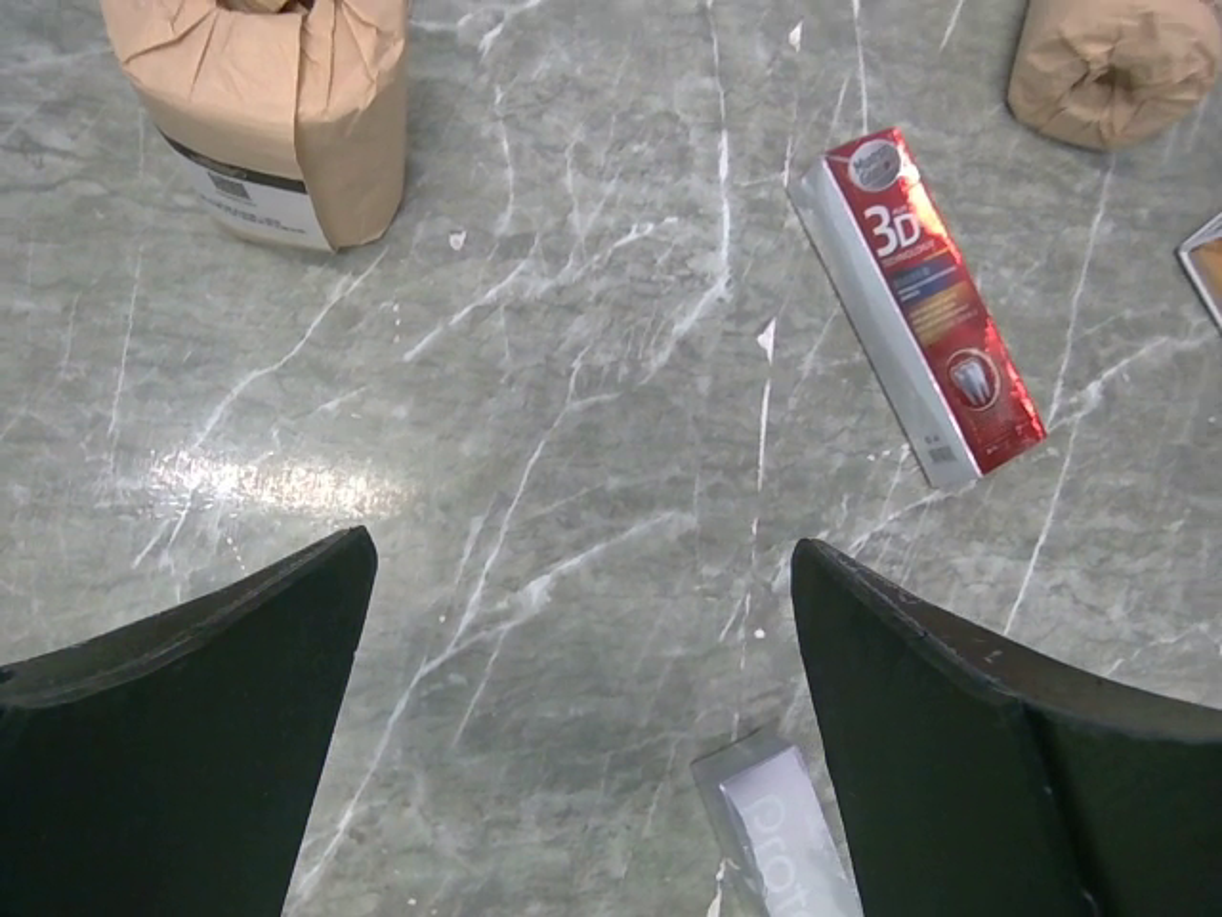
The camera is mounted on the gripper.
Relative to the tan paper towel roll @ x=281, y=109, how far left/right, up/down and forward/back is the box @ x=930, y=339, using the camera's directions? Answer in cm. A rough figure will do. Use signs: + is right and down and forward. (29, 5, 15)
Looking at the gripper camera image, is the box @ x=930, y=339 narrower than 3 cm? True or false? false
